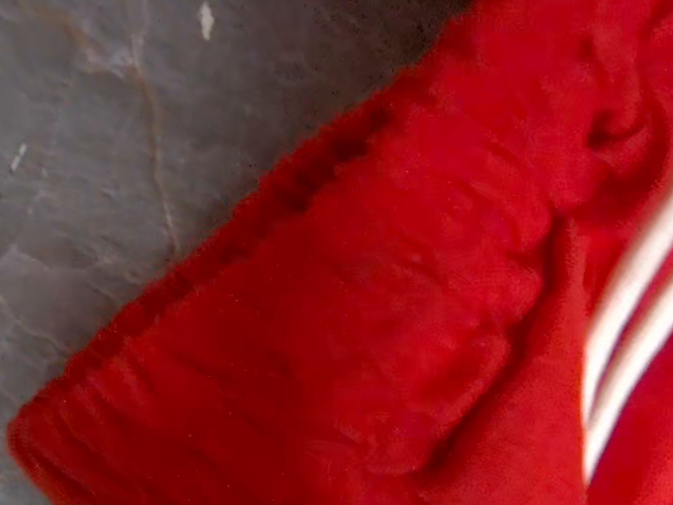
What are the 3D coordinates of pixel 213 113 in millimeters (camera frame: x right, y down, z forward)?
(-23, -24, 114)

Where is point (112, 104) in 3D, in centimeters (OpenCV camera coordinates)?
(-4.0, -2.5, 10.7)

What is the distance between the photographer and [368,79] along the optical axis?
12.6 centimetres

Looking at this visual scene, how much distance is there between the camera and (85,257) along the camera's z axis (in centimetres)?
10.5

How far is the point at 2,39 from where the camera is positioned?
0.100 metres

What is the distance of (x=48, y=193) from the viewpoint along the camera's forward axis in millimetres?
102

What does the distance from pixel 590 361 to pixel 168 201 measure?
74 mm

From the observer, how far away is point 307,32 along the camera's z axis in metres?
0.121

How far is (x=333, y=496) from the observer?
0.090m

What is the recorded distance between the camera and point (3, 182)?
9.9cm

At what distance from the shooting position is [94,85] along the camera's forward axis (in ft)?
0.348

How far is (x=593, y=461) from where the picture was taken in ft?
0.372

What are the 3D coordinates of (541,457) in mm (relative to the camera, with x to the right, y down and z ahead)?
(29, 28, 96)
